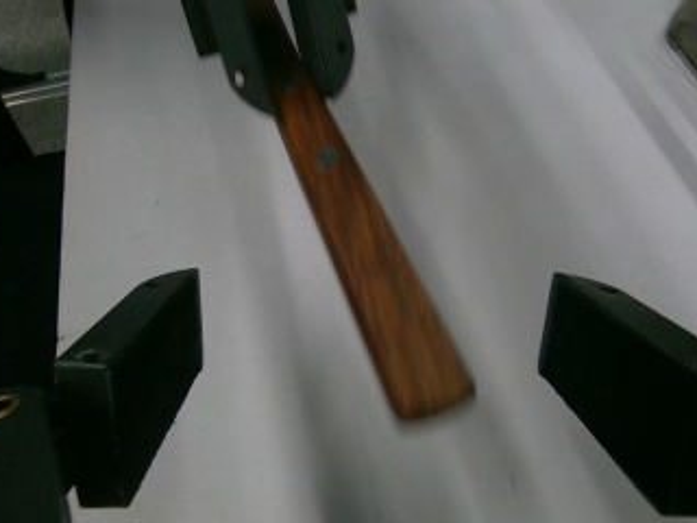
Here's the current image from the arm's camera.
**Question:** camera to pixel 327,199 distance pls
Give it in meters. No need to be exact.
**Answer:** 0.11 m

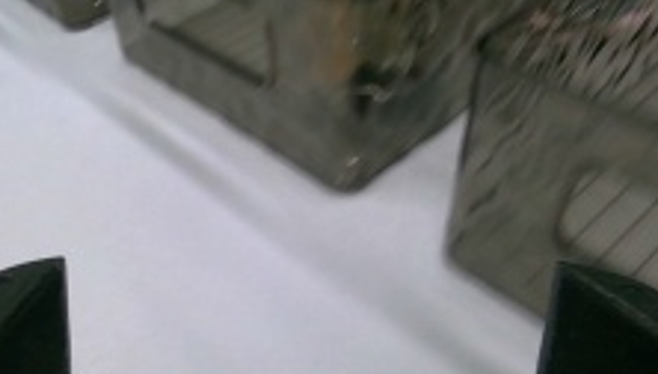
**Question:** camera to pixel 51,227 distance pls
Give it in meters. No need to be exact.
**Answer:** 0.23 m

